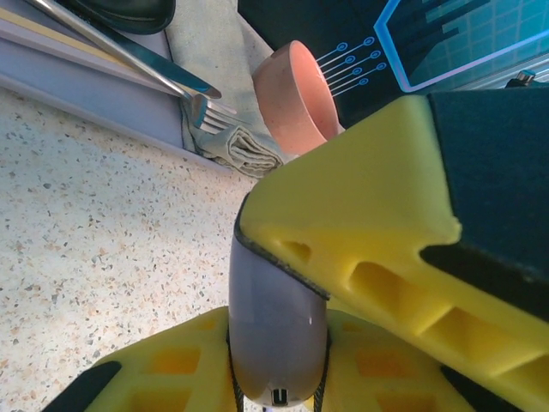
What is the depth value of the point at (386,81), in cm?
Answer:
63.2 centimeters
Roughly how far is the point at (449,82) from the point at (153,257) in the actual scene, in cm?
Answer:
67.8 centimeters
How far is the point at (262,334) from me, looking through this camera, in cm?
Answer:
6.3 centimeters
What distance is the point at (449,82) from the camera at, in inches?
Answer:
26.0 inches
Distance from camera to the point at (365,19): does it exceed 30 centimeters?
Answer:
yes
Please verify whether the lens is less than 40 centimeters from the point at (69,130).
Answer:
yes
